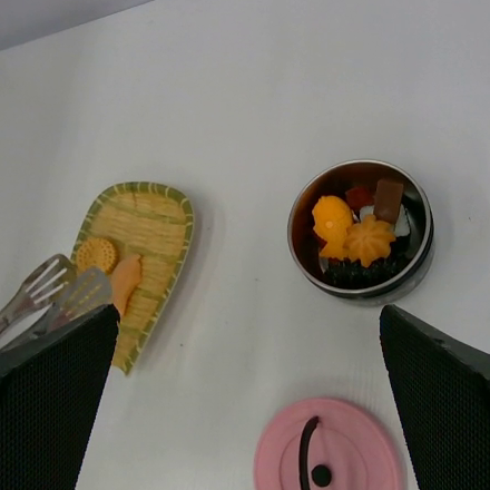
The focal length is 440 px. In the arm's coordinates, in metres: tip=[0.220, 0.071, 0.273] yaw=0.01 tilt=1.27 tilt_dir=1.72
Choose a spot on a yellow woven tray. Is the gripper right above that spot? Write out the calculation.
Yellow woven tray: at (146, 218)
Spot straight below the gripper: (377, 375)
Error right in the image ≈ -0.253 m
Error up in the image ≈ 0.190 m
Image right, in the arm's axes = (cos(yaw), sin(yaw)) = (cos(0.01), sin(0.01)) = (1.000, 0.010)
Image up, in the arm's axes = (-sin(yaw), cos(yaw)) = (-0.010, 1.000)
Move = error right × image right + error up × image up = -0.253 × (1.000, 0.010) + 0.190 × (-0.010, 1.000) = (-0.255, 0.187) m
Goal = tip + move = (0.220, 0.071) + (-0.255, 0.187) = (-0.035, 0.258) m
Distance to move = √((-0.255)² + 0.187²) = 0.316 m
Lined up (within 0.02 m)? 0.316 ≥ 0.02, so no
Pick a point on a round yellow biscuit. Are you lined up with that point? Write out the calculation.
Round yellow biscuit: at (96, 252)
Spot straight below the gripper: (377, 375)
Error right in the image ≈ -0.313 m
Error up in the image ≈ 0.151 m
Image right, in the arm's axes = (cos(yaw), sin(yaw)) = (cos(0.01), sin(0.01)) = (1.000, 0.010)
Image up, in the arm's axes = (-sin(yaw), cos(yaw)) = (-0.010, 1.000)
Move = error right × image right + error up × image up = -0.313 × (1.000, 0.010) + 0.151 × (-0.010, 1.000) = (-0.315, 0.148) m
Goal = tip + move = (0.220, 0.071) + (-0.315, 0.148) = (-0.095, 0.219) m
Distance to move = √((-0.315)² + 0.148²) = 0.348 m
Lined up (within 0.02 m)? 0.348 ≥ 0.02, so no
